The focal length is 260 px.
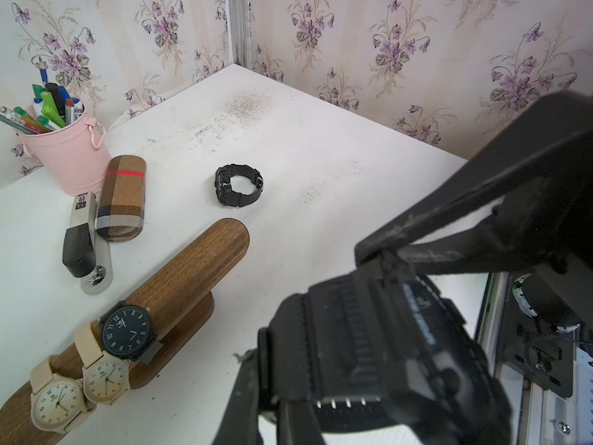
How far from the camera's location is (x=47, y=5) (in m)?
0.372

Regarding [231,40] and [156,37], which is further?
[231,40]

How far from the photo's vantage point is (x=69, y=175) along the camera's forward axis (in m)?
0.366

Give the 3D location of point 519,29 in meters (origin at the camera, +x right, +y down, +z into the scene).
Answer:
(0.367, -0.302, 0.465)

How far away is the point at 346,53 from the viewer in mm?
622

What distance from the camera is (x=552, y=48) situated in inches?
18.11

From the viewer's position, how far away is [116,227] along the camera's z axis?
1.116 ft

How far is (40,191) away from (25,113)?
0.153m

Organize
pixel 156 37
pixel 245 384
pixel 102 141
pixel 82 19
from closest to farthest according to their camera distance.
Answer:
pixel 245 384, pixel 102 141, pixel 82 19, pixel 156 37

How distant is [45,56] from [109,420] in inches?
21.15

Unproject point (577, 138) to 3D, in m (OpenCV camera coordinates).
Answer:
(0.076, -0.022, 0.079)

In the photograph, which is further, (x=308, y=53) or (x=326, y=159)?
(x=308, y=53)

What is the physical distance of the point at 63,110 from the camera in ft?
1.107

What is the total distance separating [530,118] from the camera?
0.290 feet

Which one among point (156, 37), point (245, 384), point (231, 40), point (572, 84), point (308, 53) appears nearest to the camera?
point (245, 384)

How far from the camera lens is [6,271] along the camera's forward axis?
31.5 centimetres

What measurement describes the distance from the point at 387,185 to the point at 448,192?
0.416 m

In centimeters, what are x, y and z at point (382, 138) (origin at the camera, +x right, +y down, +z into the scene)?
(17.9, -16.9, 56.9)

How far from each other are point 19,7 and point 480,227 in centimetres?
63.7

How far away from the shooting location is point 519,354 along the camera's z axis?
33.0 cm

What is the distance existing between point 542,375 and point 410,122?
0.497 meters

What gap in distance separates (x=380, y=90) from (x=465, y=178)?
62.6cm

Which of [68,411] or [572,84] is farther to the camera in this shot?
[572,84]
